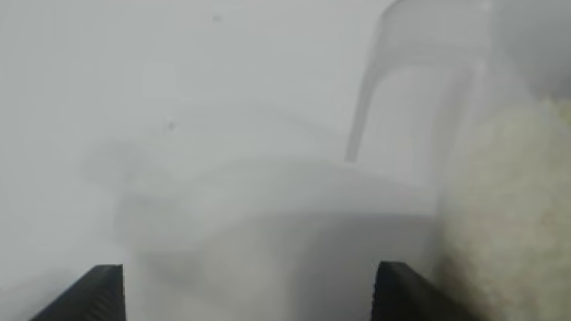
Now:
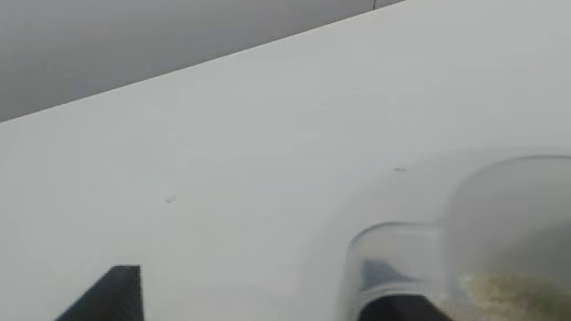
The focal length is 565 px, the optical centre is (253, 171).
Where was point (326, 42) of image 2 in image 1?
out of view
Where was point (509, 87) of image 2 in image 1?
out of view
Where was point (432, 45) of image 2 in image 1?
out of view
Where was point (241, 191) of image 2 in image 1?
out of view
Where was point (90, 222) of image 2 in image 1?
out of view
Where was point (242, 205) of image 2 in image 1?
out of view
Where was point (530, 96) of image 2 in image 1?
out of view
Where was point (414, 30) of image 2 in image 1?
out of view
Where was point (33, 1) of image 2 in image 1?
out of view
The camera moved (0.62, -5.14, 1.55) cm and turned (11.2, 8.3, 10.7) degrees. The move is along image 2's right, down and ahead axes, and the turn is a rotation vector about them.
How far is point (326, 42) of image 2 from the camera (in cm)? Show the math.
Match in image 1: out of view, so can't triangulate
Depth ≈ 37.4 cm
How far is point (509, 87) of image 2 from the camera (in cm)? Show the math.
Match in image 1: out of view, so can't triangulate
Depth ≈ 31.6 cm
